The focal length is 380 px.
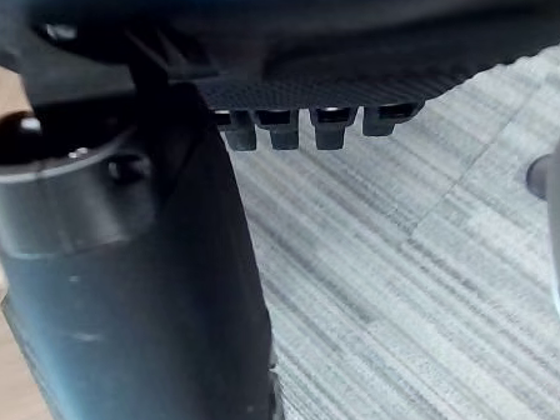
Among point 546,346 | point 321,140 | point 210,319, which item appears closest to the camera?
point 210,319

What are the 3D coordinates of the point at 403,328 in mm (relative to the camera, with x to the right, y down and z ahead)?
(185, 176, 565)

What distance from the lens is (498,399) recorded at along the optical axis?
0.519 meters

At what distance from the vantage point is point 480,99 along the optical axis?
0.532m

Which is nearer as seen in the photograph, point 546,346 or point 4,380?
point 546,346

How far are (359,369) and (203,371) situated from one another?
0.586 meters

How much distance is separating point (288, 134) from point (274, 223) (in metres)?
0.512

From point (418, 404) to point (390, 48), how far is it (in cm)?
61.8

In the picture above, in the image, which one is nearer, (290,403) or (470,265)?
(470,265)

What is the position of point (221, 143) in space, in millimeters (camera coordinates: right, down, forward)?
(-11, -12, 69)

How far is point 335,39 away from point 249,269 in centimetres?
4.4

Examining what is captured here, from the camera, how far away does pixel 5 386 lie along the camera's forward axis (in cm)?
72.1

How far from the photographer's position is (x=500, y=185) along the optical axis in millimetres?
522

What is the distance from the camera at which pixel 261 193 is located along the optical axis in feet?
2.147

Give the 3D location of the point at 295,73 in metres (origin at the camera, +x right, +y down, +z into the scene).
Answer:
(0.003, -0.022, 0.060)

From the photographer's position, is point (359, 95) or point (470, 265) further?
point (470, 265)

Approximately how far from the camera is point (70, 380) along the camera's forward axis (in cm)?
5.8

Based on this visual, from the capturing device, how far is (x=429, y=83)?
6.7 centimetres

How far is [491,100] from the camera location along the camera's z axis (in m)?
0.527

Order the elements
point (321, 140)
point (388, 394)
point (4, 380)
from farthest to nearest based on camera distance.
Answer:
point (4, 380) > point (388, 394) > point (321, 140)

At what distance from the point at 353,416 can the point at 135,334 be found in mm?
629

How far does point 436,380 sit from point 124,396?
0.590 meters

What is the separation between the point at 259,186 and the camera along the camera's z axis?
65.6 cm
